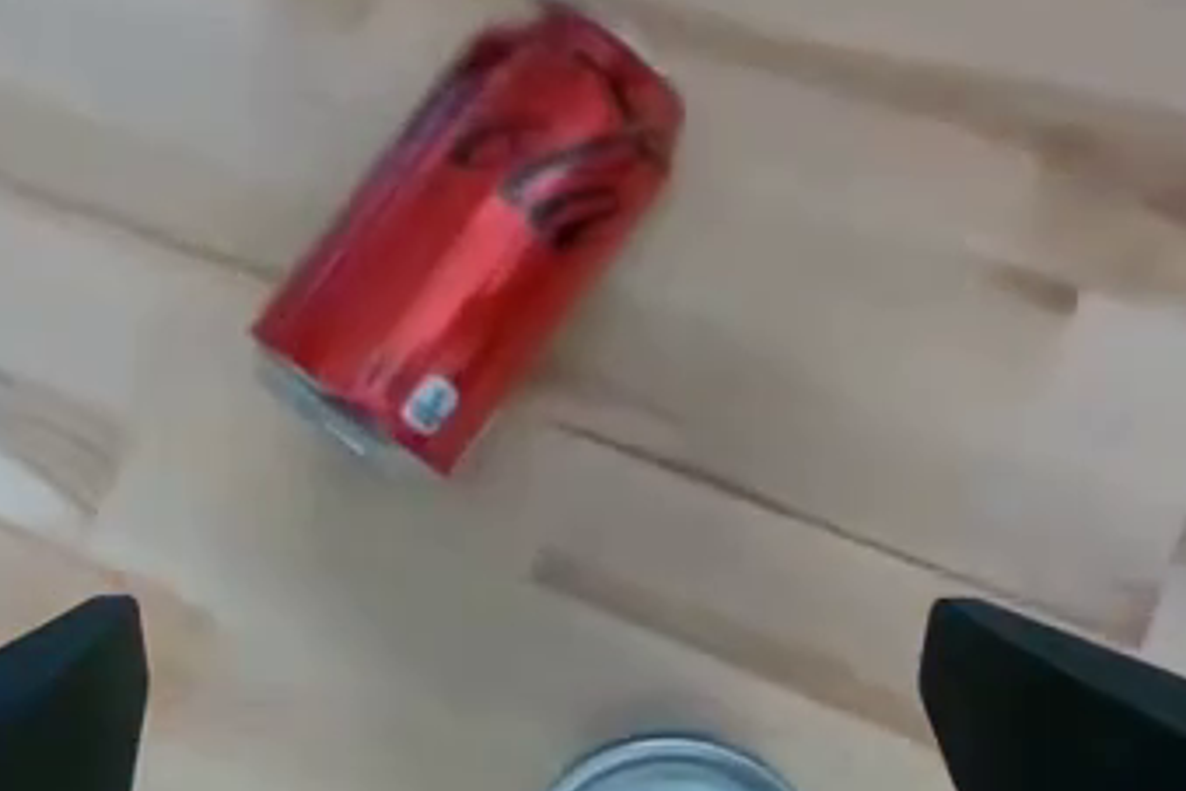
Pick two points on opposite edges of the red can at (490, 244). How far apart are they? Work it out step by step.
Real size ≈ 6.0 cm
Edge pixels: (379, 159), (570, 306)
Size in pixels = sqrt((570 - 379)^2 + (306 - 159)^2) = 241 px
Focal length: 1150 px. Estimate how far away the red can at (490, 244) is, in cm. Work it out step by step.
Depth = focal length * real size / size in pixels = 1150 * 6.0 / 241 = 28.6 cm
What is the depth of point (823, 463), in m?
0.316
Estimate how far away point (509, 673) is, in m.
0.322
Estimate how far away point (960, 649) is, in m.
0.102
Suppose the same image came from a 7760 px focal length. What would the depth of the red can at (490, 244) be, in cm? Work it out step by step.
Depth = focal length * real size / size in pixels = 7760 * 6.0 / 241 = 193.2 cm
